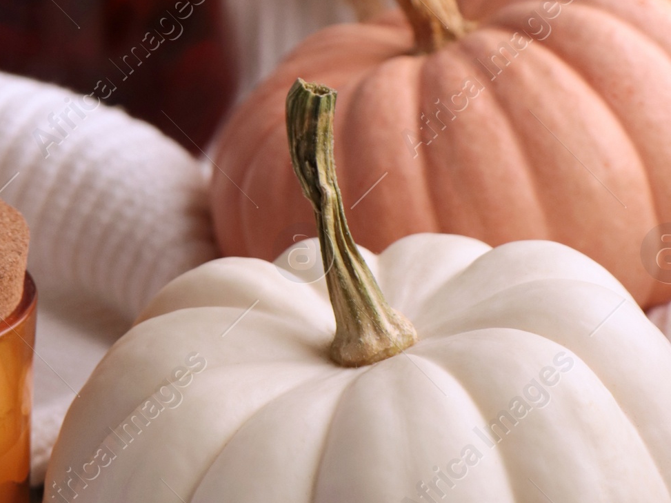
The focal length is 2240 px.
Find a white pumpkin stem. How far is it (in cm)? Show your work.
Pixel: (337, 243)
Endpoints: (298, 81), (374, 359)
Span in the image = √((374 − 298)² + (359 − 81)²) = 288 px
Physical span ≈ 5.7 cm
Depth = focal length × physical span / span in the image = 2240 × 5.7 / 288 = 44.3 cm
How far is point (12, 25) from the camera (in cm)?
67.8
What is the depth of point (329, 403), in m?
0.435
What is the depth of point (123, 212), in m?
0.591
